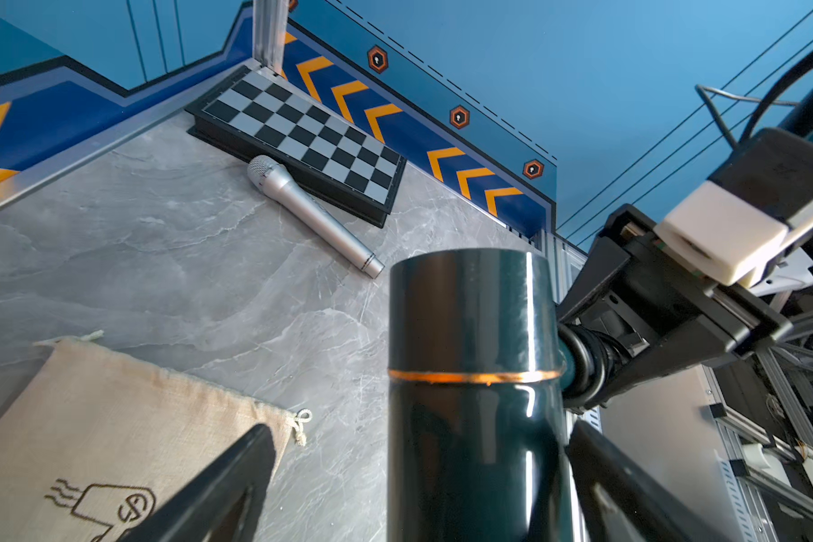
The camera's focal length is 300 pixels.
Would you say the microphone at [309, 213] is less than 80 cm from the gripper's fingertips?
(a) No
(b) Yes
(b)
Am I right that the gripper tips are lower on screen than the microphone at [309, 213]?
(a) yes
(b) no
(a)
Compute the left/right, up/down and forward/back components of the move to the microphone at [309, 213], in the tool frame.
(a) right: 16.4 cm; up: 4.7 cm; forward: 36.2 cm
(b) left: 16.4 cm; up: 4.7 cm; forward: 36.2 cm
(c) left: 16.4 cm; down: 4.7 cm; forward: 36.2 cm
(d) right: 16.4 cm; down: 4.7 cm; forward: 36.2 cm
(c)
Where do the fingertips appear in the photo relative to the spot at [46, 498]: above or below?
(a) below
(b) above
(b)
